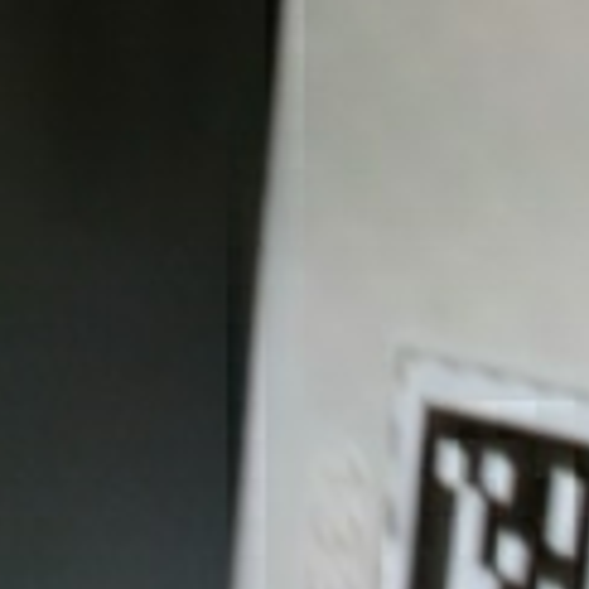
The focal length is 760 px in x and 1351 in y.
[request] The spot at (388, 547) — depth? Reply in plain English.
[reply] The spot at (388, 547) lies at roughly 0.086m from the camera.
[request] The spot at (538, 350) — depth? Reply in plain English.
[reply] The spot at (538, 350) lies at roughly 0.082m from the camera.
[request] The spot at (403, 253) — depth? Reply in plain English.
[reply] The spot at (403, 253) lies at roughly 0.082m from the camera.
